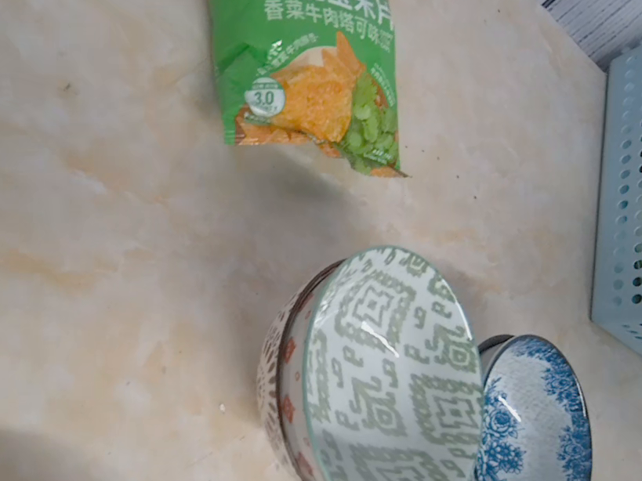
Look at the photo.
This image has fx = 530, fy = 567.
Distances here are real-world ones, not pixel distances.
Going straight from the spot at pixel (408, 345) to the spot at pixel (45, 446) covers eighteen centimetres.
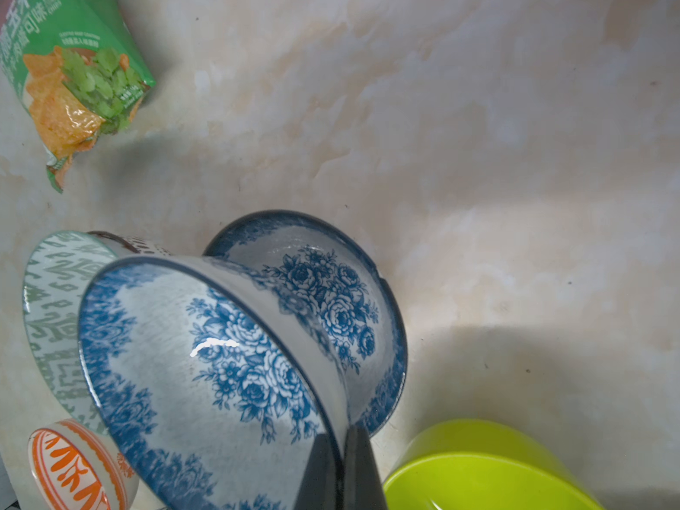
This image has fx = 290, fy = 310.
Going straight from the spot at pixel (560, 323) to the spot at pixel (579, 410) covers five centimetres.
